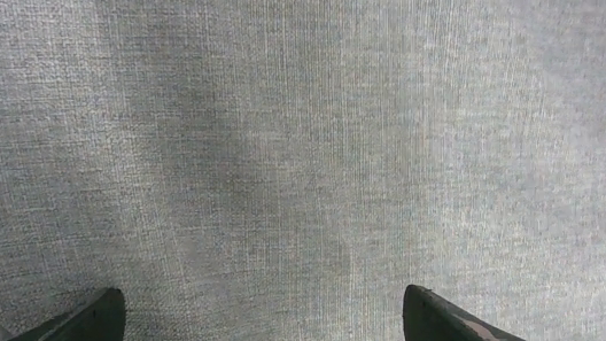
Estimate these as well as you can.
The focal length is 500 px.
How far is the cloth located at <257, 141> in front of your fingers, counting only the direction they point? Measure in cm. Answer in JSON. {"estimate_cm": 4.4}
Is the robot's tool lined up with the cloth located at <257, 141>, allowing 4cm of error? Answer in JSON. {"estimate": true}
